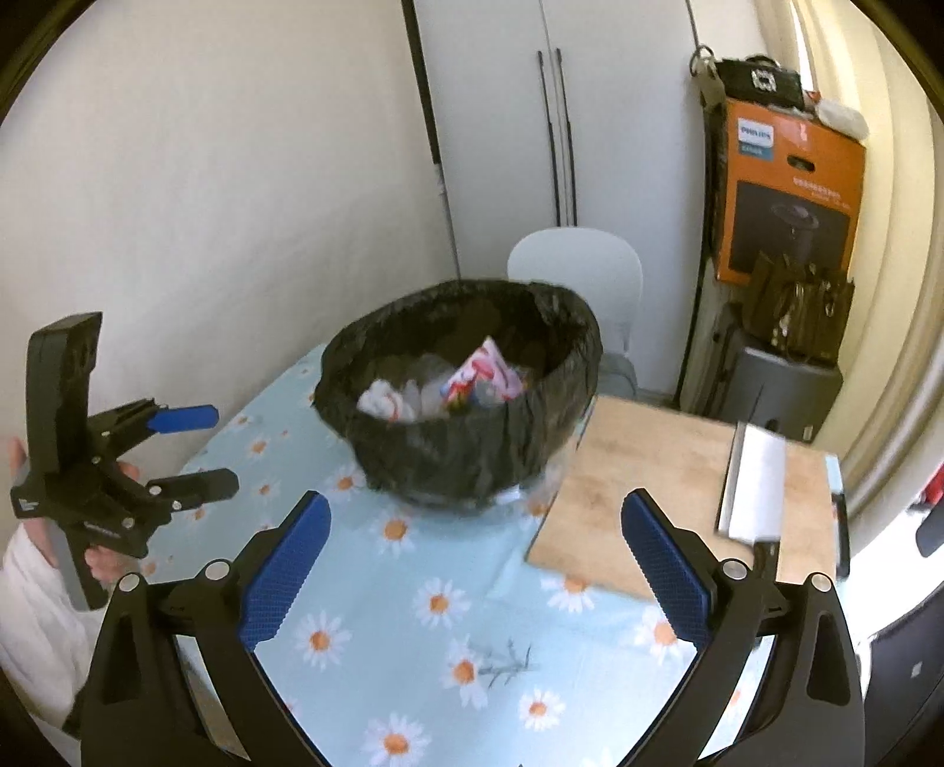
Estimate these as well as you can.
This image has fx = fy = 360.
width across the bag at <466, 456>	22.5 centimetres
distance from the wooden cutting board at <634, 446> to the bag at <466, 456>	24.5 centimetres
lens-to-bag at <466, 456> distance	25.7 centimetres
